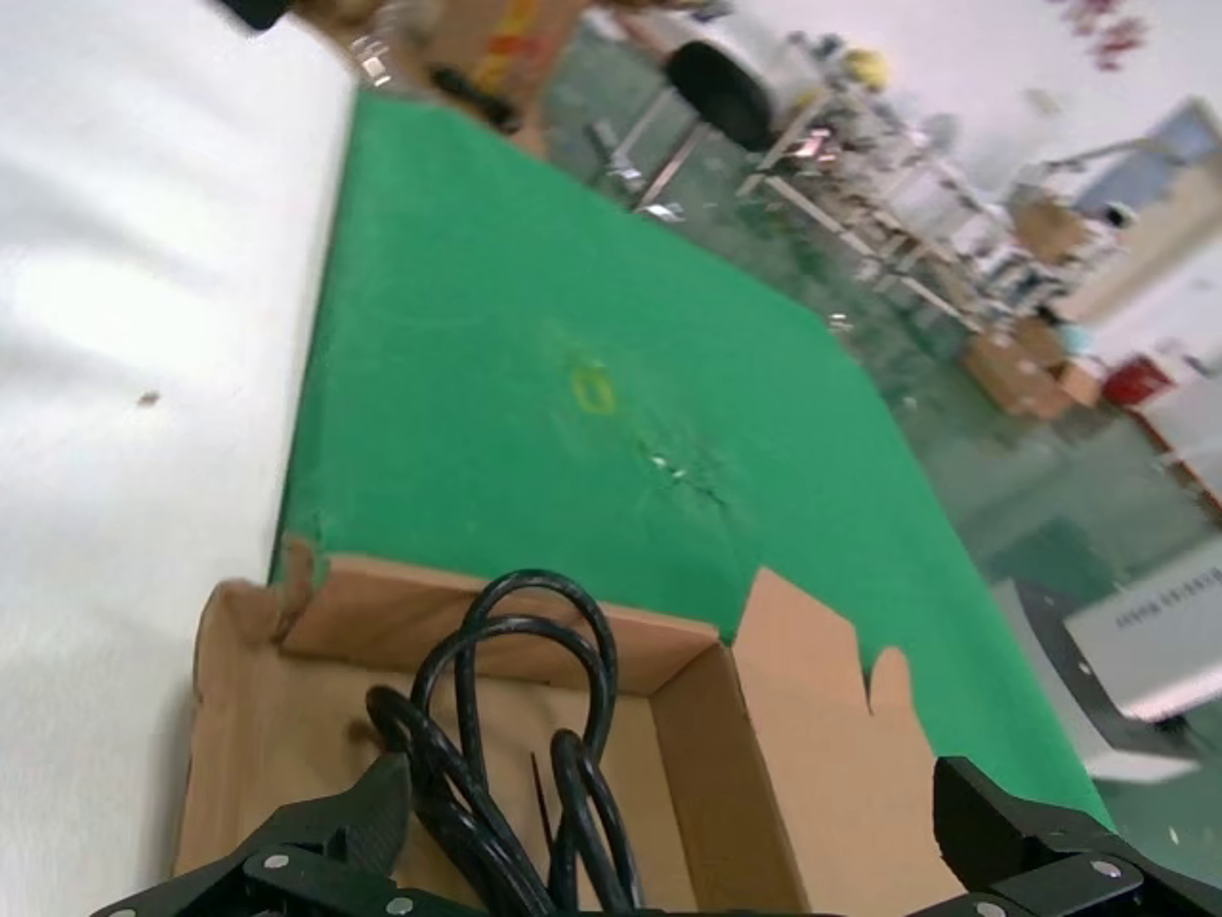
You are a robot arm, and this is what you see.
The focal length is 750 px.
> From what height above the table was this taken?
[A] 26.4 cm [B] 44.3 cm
[A]
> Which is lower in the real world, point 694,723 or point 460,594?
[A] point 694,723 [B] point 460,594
[A]
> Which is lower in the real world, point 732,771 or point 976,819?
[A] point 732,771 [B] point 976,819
[A]
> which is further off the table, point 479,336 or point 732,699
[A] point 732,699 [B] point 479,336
[A]
